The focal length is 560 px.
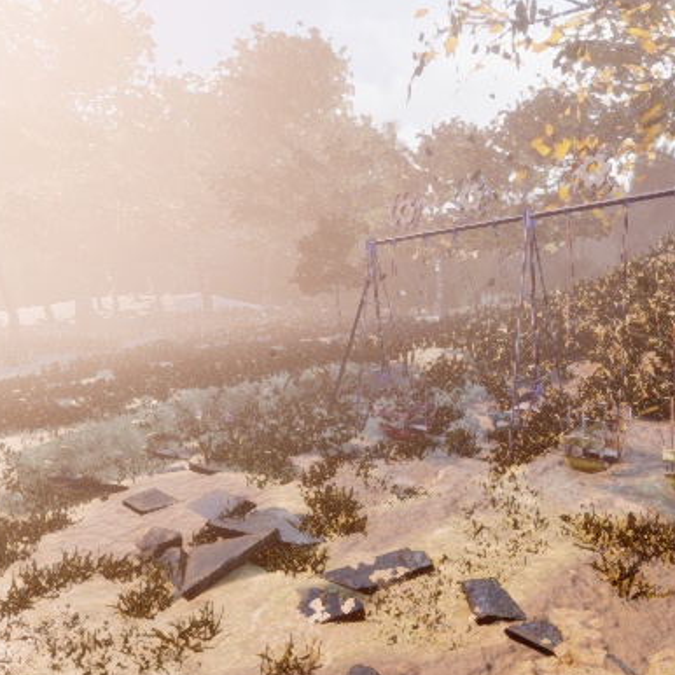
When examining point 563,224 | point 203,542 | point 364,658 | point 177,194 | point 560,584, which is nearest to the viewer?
point 364,658

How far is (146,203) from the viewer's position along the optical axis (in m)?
69.3

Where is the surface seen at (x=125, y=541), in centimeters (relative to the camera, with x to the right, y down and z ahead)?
(-446, 438, 1208)

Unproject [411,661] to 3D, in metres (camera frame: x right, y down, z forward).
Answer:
(0.97, 4.22, 6.84)

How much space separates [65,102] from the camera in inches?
2444

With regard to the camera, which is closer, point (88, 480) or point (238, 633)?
point (238, 633)

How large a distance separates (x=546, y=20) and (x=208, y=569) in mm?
22776

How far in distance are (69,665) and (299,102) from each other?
182 ft

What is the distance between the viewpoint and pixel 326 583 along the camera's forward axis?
912 cm

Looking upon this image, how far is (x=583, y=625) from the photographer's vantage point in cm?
700

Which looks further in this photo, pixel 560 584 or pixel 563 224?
pixel 563 224

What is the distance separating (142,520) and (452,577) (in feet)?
25.3

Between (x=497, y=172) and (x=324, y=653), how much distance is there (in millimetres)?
51962

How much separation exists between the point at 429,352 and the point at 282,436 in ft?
38.7

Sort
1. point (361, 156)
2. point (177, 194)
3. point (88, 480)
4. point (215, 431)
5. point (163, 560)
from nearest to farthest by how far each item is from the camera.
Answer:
point (163, 560) < point (88, 480) < point (215, 431) < point (361, 156) < point (177, 194)

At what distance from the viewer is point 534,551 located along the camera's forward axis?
8988 mm

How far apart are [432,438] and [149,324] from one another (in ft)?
229

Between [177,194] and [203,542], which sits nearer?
[203,542]

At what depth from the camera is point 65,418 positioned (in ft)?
66.6

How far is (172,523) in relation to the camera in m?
12.7

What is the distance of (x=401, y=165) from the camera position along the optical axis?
204 ft

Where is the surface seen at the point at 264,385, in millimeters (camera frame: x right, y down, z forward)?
(-2980, 2153, 24140)

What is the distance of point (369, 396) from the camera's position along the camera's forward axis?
2332 centimetres
